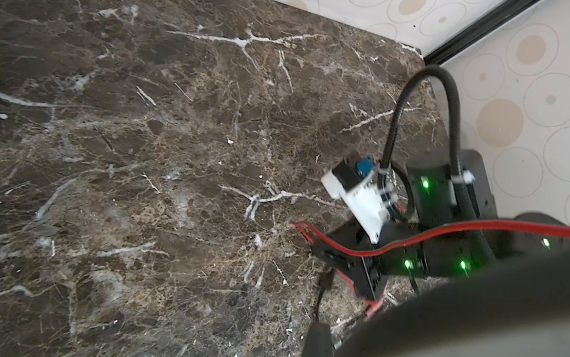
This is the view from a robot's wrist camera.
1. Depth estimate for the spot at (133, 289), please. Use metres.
The camera is separated from the spot at (133, 289) by 0.351 metres.
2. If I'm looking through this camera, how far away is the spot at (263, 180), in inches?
From the lens, the spot at (263, 180) is about 17.7 inches away.
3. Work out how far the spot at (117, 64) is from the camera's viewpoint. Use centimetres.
The camera sees the spot at (117, 64) at a depth of 39.8 centimetres.
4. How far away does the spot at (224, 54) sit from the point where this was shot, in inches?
From the lens, the spot at (224, 54) is about 18.6 inches away.
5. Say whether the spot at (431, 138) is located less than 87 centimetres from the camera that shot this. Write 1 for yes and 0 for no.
1
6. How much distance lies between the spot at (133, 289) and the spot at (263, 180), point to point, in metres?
From the spot at (133, 289) to the spot at (263, 180) it is 0.178 metres.
